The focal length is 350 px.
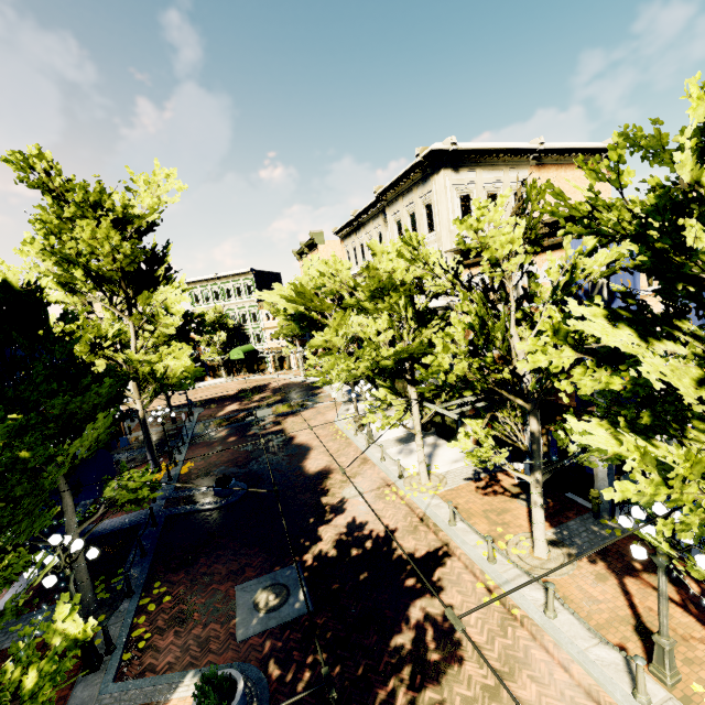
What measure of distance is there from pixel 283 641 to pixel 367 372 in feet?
27.0

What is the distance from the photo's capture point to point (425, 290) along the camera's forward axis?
14.6 metres

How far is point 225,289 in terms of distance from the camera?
49125 millimetres

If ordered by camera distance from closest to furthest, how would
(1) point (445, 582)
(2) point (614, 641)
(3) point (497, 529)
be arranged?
(2) point (614, 641) → (1) point (445, 582) → (3) point (497, 529)

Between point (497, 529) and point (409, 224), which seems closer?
point (497, 529)

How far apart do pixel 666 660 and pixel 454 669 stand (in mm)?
4075

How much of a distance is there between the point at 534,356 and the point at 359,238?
23.4 meters

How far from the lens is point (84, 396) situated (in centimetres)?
997

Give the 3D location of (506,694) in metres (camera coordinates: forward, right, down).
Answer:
(7.18, 3.13, 6.96)

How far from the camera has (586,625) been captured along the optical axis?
761 centimetres

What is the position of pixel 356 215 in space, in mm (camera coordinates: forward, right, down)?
(24953, 273, -9708)

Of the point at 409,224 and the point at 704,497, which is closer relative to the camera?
the point at 704,497

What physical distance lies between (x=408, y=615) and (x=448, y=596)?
1.26 meters

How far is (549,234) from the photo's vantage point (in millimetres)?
11695

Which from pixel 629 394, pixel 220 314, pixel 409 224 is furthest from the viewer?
pixel 220 314

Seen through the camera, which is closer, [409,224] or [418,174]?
[418,174]

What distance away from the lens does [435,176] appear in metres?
16.2

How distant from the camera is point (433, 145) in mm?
15094

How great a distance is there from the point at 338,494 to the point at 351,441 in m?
5.74

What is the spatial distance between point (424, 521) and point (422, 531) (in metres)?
0.55

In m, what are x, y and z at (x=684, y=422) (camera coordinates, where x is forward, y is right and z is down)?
(5.78, 5.44, 1.15)

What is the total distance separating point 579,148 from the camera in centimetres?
1778

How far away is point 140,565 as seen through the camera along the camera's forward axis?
12.6 metres
